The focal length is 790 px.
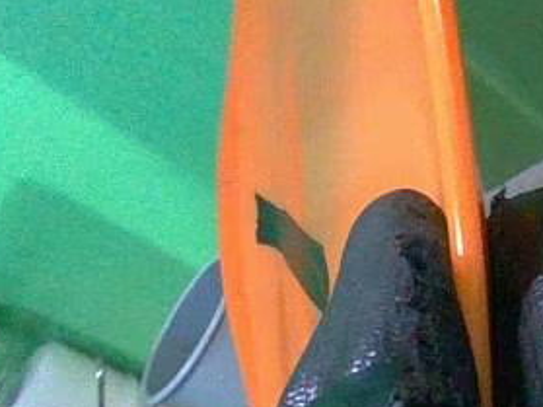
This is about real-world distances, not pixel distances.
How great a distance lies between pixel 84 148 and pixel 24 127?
1.44 inches

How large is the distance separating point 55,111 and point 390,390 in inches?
16.53

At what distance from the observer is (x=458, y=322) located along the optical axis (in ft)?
0.229

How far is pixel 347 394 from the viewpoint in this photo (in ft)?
0.207

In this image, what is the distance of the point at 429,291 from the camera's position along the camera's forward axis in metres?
0.070

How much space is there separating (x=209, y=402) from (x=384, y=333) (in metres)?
0.338

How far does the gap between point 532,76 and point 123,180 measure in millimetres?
259

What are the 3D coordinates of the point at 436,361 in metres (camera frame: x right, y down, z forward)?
(0.014, 0.013, 0.064)

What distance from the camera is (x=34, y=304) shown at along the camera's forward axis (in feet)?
2.151

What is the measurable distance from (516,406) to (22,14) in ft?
1.255

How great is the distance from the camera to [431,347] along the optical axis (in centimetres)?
6.5

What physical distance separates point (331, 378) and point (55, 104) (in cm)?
40.9

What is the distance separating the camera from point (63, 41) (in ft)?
1.340

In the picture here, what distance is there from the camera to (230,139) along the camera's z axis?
26.8 centimetres

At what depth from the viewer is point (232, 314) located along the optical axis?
0.281 meters

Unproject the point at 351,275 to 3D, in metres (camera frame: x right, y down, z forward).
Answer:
(0.008, 0.007, 0.076)

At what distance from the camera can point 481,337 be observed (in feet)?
0.234

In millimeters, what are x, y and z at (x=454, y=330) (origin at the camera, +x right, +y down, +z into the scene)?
(16, 11, 68)
